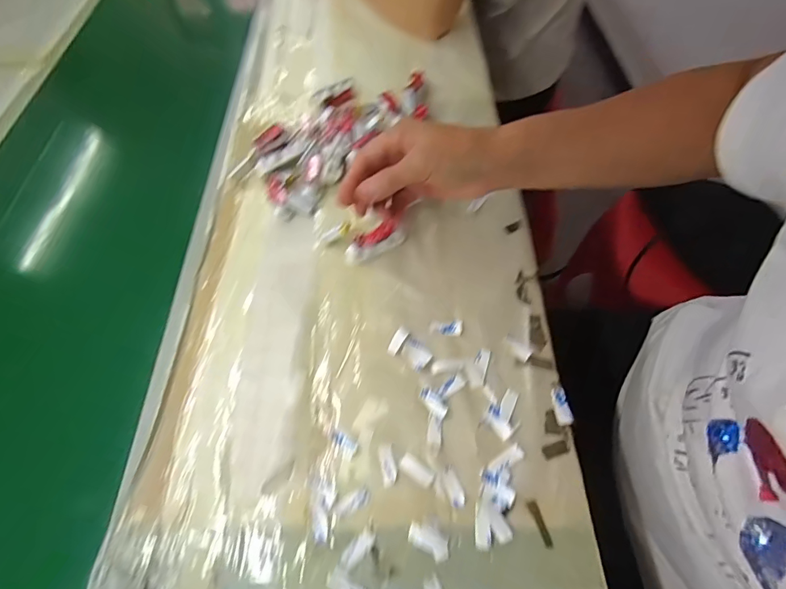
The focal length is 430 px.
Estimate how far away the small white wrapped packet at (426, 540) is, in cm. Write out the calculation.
Edge pixels: (409, 526), (448, 555)
Real size ≈ 3.3 cm
Size in the image = sqrt((448 - 409)^2 + (555 - 526)^2) = 49 px
Distance = focal length * real size / size in the image = 430 * 3.3 / 49 = 29.0 cm
